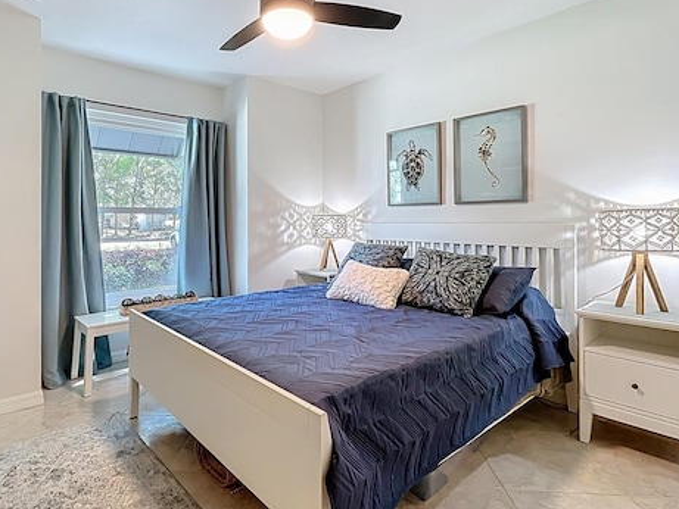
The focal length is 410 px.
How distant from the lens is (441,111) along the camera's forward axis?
3434mm

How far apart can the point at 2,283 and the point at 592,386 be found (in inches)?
140

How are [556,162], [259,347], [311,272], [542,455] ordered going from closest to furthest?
1. [259,347]
2. [542,455]
3. [556,162]
4. [311,272]

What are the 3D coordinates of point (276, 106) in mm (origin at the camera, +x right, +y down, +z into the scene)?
(-652, -1498, 3992)

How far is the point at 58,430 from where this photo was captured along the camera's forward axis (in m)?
2.30

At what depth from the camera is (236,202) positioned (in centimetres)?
399

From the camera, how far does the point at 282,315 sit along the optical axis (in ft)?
7.76

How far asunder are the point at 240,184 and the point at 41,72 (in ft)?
6.01

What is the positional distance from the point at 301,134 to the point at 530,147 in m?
2.21

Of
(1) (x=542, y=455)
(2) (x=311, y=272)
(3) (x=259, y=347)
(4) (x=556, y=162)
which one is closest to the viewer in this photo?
(3) (x=259, y=347)

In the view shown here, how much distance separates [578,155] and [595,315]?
3.50 ft

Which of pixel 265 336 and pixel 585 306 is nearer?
pixel 265 336

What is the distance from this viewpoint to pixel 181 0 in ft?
7.59

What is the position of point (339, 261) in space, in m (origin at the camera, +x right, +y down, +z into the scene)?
(-0.03, 0.06, 4.28)

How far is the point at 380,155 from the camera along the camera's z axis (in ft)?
12.8

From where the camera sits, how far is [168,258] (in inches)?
153

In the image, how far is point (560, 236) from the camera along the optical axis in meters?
2.88

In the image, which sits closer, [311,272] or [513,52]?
[513,52]

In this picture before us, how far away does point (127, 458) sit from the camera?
207cm

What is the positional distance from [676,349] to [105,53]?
14.1 feet

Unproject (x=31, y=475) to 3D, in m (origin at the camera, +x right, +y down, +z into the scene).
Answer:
(-1.48, 1.06, 1.87)

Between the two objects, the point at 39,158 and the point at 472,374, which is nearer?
the point at 472,374

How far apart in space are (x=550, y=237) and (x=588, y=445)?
123cm
